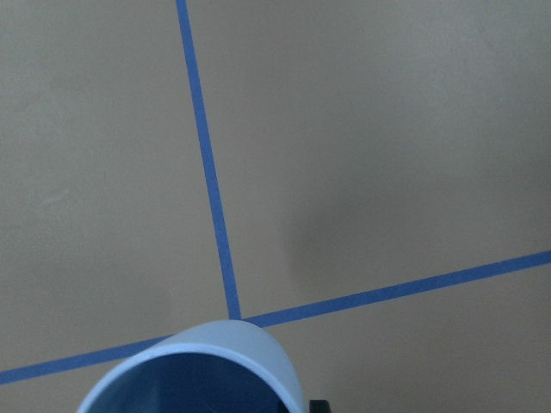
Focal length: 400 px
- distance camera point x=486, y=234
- Around 33.3 centimetres.
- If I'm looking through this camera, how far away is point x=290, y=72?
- Around 37.6 centimetres.
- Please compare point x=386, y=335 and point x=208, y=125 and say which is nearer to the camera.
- Point x=386, y=335.
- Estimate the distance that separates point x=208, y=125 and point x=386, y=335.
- Around 23.7 centimetres.
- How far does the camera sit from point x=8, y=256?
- Around 34.6 centimetres.
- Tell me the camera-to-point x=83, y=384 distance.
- Around 31.9 centimetres.
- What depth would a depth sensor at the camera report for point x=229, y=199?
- Around 35.0 centimetres.
